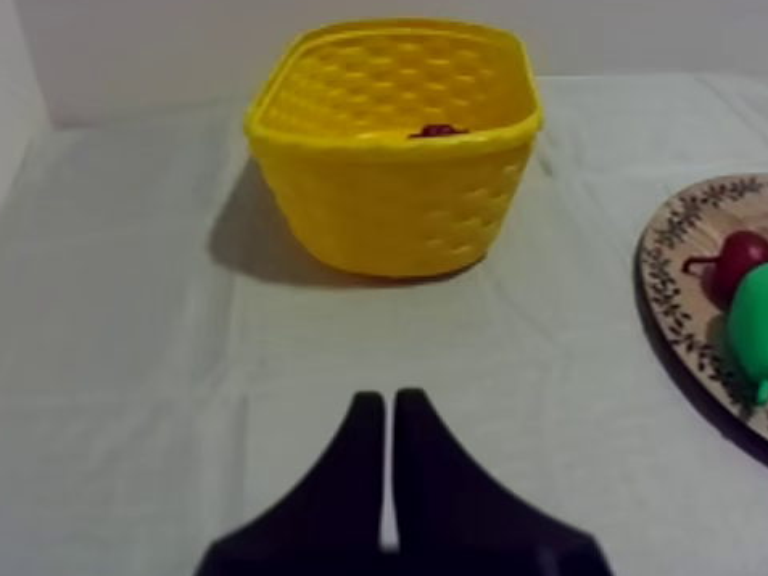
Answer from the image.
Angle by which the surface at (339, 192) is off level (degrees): 82
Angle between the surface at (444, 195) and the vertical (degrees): 8
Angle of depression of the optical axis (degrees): 42
